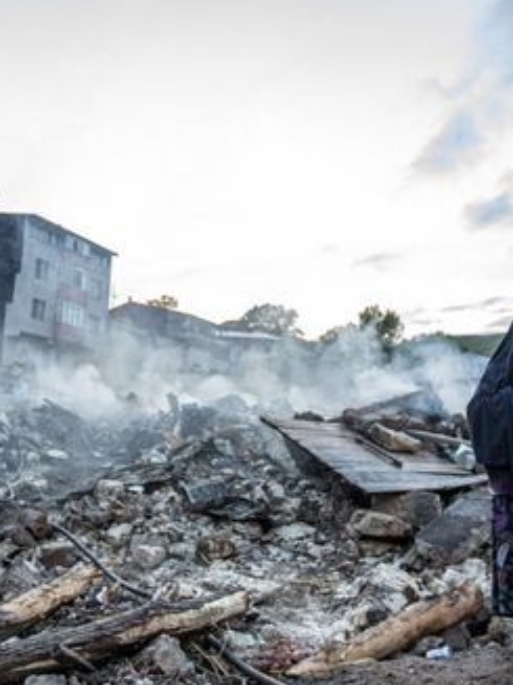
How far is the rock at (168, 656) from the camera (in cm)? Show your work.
Opposite edges: (137, 661), (193, 661)
True size ≈ 30.6 cm
Size in pixels = 193 - 137 = 56 px
Focal length ≈ 570 px
Depth = focal length · true size / size in pixels = 570 · 30.6 / 56 = 311.5 cm
